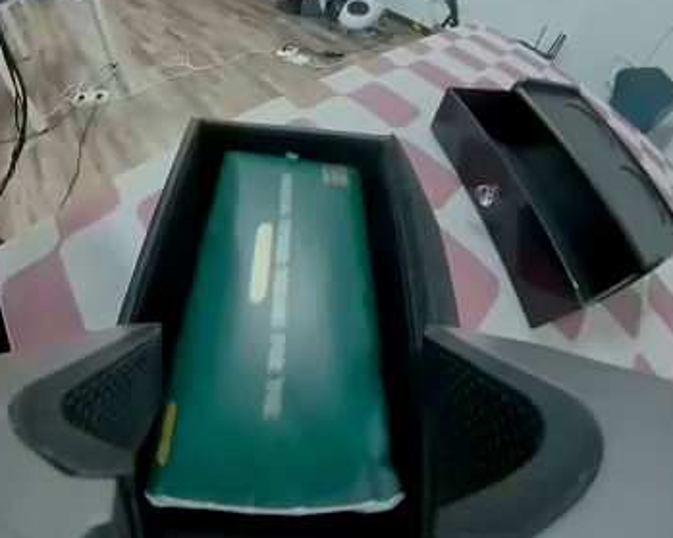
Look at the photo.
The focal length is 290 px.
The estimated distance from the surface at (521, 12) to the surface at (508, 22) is 0.4 ft.
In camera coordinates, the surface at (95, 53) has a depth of 4.3 ft.
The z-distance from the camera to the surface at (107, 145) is 3.5 ft.
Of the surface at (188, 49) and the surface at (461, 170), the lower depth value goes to the surface at (461, 170).
